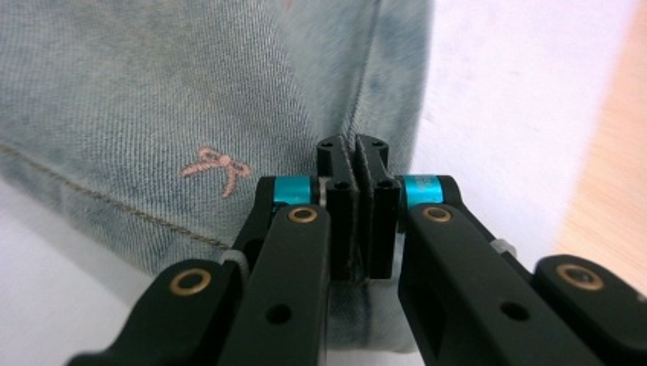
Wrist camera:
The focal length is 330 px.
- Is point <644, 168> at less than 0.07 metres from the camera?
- no
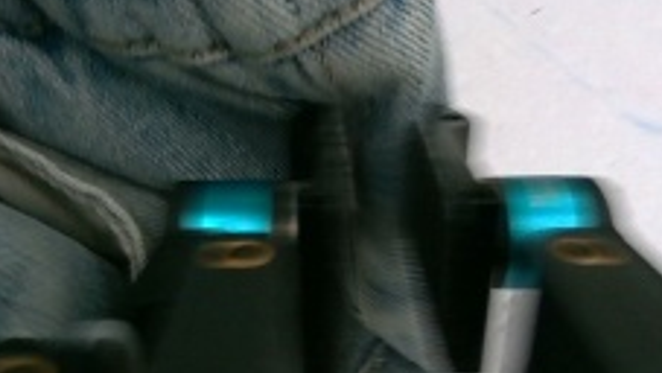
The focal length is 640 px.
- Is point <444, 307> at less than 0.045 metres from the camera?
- no
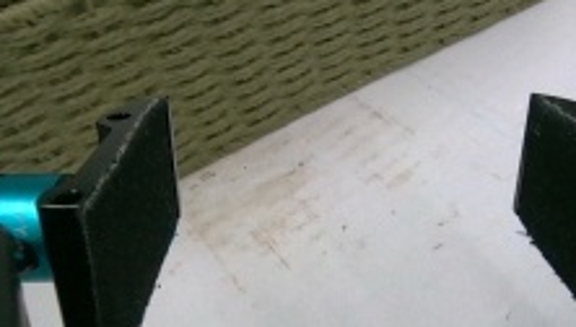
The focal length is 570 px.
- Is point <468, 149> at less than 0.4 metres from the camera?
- yes
